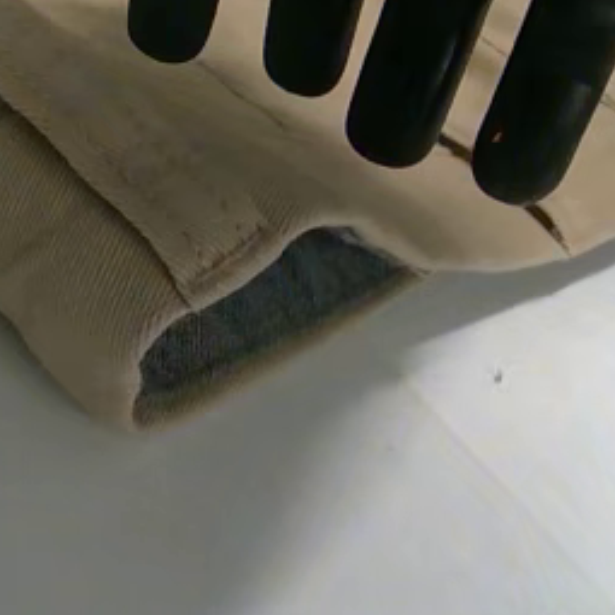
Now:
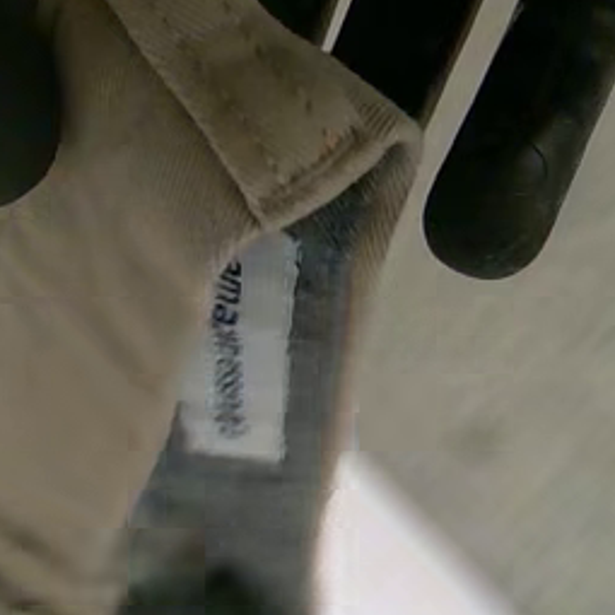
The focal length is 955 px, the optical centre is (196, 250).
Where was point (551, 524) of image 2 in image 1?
out of view
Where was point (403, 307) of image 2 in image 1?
out of view
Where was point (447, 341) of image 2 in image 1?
out of view
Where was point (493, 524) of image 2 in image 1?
out of view
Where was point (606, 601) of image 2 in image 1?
out of view
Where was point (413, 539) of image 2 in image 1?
out of view
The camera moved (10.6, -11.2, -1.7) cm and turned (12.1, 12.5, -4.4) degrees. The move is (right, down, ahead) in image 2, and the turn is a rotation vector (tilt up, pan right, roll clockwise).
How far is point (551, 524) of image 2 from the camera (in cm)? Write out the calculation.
In image 1: out of view, so can't triangulate
Depth ≈ 62.0 cm
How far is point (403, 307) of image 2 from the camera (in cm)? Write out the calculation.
In image 1: out of view, so can't triangulate
Depth ≈ 66.5 cm
